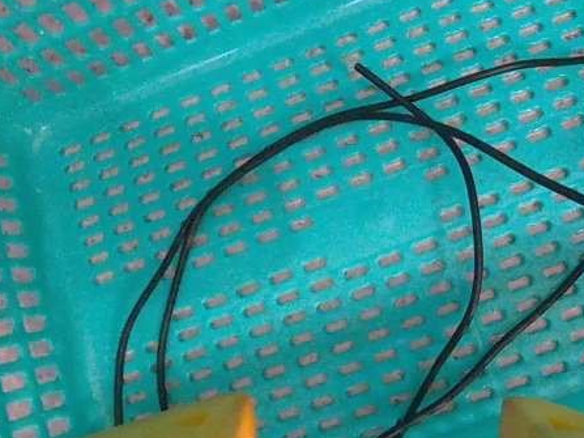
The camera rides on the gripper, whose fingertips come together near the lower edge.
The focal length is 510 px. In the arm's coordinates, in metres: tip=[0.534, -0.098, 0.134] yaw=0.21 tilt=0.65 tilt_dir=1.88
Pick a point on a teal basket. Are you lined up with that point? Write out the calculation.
Teal basket: pixel (69, 94)
Where the gripper would land if lowered straight down: (398, 370)
Gap right in the image ~ -0.144 m
Gap up in the image ~ 0.118 m
Image right, in the arm's axes = (cos(yaw), sin(yaw)) = (cos(0.21), sin(0.21)) = (0.978, 0.208)
Image up, in the arm's axes = (-sin(yaw), cos(yaw)) = (-0.208, 0.978)
Move = gap right * image right + gap up * image up = -0.144 * (0.978, 0.208) + 0.118 * (-0.208, 0.978) = (-0.165, 0.085) m
Goal = tip + move = (0.534, -0.098) + (-0.165, 0.085) = (0.369, -0.013) m
Distance to move = sqrt((-0.165)**2 + 0.085**2) = 0.186 m
Lined up (within 0.02 m)? 0.186 >= 0.02, so no
